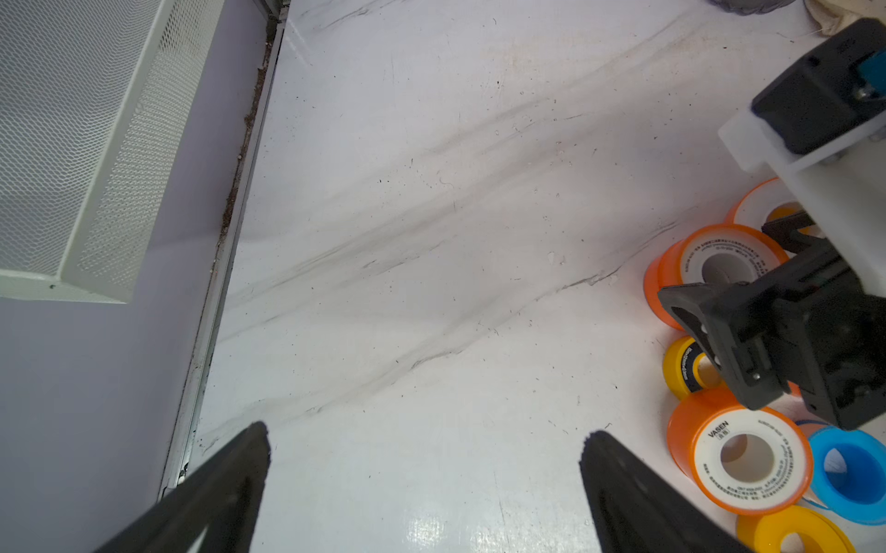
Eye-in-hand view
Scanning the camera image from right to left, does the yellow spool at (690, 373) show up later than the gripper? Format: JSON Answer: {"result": "no"}
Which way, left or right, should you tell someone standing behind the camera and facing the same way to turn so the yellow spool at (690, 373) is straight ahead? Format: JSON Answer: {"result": "right"}
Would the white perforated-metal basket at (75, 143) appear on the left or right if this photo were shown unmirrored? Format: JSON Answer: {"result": "left"}
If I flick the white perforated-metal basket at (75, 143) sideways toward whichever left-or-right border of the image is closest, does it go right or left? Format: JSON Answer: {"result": "left"}
